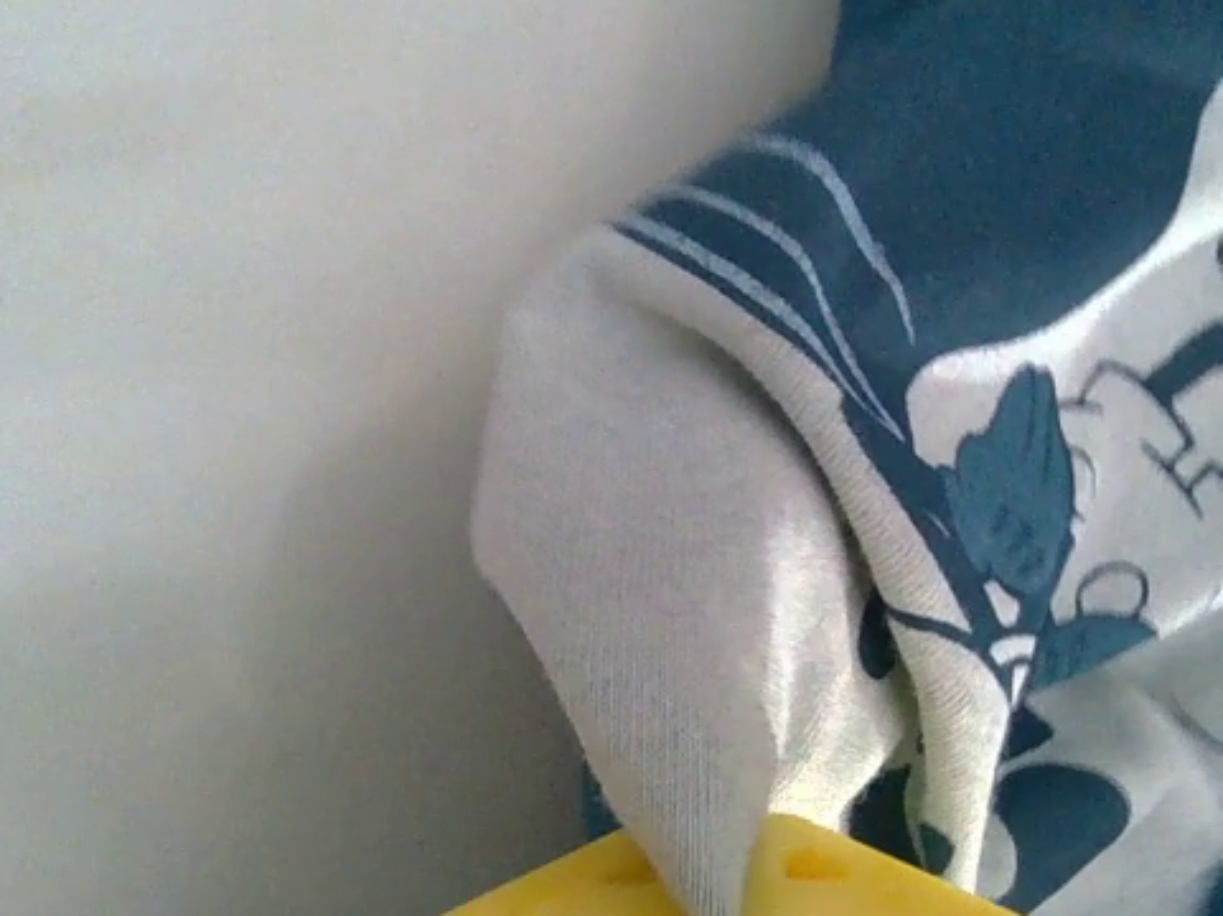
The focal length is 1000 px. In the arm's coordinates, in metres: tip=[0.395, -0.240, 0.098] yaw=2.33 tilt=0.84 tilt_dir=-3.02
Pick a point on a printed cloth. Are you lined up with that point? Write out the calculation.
Printed cloth: at (685, 728)
Going straight down, the gripper lands at: (457, 800)
Offset right in the picture ≈ -0.012 m (measured parallel to the ground, though from here the point appears right of the landing spot)
Offset up in the picture ≈ 0.014 m
Picture right, in the arm's axes = (cos(yaw), sin(yaw)) = (cos(2.33), sin(2.33)) = (-0.688, 0.725)
Picture up, in the arm's axes = (-sin(yaw), cos(yaw)) = (-0.725, -0.688)
Move = offset right × picture right + offset up × picture up = -0.012 × (-0.688, 0.725) + 0.014 × (-0.725, -0.688) = (-0.002, -0.018) m
Target = tip + move = (0.395, -0.240) + (-0.002, -0.018) = (0.393, -0.258) m
Distance to move = √((-0.002)² + (-0.018)²) = 0.018 m
Lined up (within 0.02 m)? 0.018 < 0.02, so yes
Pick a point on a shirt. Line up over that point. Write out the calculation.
Shirt: at (659, 499)
Going straight down, the gripper lands at: (457, 800)
Offset right in the picture ≈ -0.010 m (measured parallel to the ground, though from here the point appears right of the landing spot)
Offset up in the picture ≈ 0.033 m
Picture right, in the arm's axes = (cos(yaw), sin(yaw)) = (cos(2.33), sin(2.33)) = (-0.688, 0.725)
Picture up, in the arm's axes = (-sin(yaw), cos(yaw)) = (-0.725, -0.688)
Move = offset right × picture right + offset up × picture up = -0.010 × (-0.688, 0.725) + 0.033 × (-0.725, -0.688) = (-0.017, -0.030) m
Target = tip + move = (0.395, -0.240) + (-0.017, -0.030) = (0.378, -0.270) m
Distance to move = √((-0.017)² + (-0.030)²) = 0.034 m
Already lined up (within 0.02 m)? 0.034 ≥ 0.02, so no
